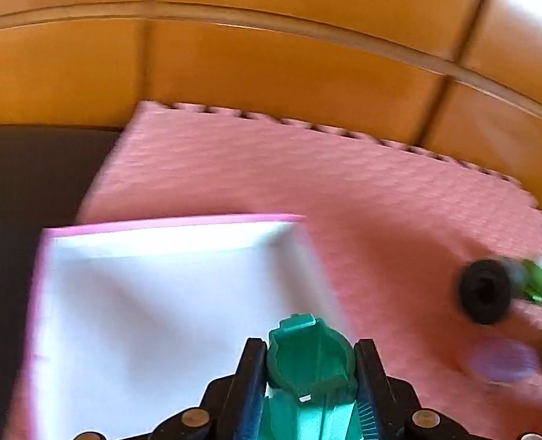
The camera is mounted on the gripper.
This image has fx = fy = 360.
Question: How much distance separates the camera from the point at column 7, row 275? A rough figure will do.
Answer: 0.24 m

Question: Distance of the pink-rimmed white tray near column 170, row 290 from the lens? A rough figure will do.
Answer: 0.24 m

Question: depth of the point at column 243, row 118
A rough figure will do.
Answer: 0.43 m

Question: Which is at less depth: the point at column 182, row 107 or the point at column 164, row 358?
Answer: The point at column 164, row 358

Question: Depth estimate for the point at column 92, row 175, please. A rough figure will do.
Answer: 0.35 m

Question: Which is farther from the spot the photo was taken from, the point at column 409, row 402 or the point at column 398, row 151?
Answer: The point at column 398, row 151

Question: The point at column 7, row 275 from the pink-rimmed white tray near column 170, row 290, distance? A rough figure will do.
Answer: 0.15 m

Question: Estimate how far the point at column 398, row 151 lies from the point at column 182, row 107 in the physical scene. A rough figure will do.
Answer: 0.28 m

